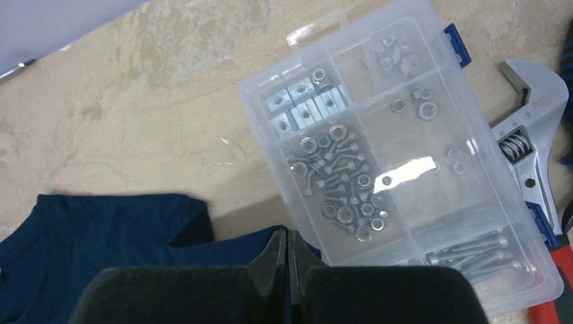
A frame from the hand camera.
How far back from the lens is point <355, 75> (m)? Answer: 0.219 meters.
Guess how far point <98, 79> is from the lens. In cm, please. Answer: 26.8 centimeters.
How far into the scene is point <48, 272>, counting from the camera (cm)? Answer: 28.1 centimeters.
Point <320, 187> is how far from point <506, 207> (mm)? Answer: 125 millimeters.
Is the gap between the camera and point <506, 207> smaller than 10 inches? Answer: Yes.
